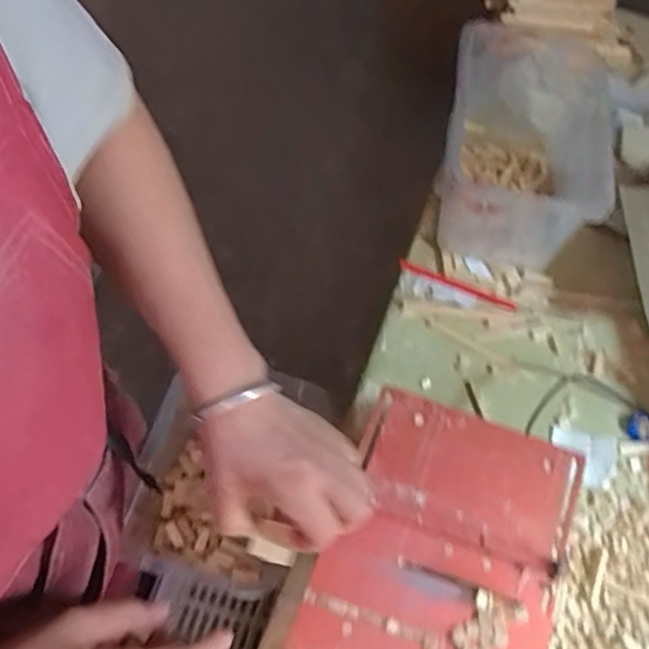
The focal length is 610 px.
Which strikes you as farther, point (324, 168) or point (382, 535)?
point (324, 168)

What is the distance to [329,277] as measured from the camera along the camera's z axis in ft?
5.618

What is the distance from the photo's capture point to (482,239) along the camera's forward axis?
772mm

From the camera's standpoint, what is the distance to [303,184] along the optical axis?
69.73 inches

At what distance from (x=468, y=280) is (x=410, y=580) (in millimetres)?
397

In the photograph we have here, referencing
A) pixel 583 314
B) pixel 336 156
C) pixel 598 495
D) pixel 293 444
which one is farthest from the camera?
pixel 336 156

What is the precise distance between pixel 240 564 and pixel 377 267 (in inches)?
42.44

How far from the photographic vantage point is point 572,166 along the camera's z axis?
0.796 m

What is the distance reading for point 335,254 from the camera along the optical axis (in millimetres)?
1714

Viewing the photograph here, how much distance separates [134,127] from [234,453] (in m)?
0.227

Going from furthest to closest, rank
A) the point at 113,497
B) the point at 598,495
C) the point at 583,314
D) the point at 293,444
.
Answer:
1. the point at 583,314
2. the point at 598,495
3. the point at 113,497
4. the point at 293,444

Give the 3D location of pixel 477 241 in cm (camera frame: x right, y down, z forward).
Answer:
(19.7, -10.4, 78.0)

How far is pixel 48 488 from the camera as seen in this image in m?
0.306

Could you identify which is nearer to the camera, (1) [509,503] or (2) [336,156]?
(1) [509,503]

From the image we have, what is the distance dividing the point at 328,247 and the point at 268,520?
4.284 feet

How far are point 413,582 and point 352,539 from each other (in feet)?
0.197

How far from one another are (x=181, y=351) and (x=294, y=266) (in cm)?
133.9

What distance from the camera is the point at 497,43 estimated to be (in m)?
0.868

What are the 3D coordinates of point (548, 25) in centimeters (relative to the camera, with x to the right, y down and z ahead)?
(33.1, -43.4, 91.4)

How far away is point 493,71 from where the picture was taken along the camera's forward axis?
86.4cm

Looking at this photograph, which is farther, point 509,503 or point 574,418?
point 574,418

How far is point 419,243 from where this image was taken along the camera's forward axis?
782 mm

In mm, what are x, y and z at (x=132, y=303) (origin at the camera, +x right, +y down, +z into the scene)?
(-131, -13, 442)
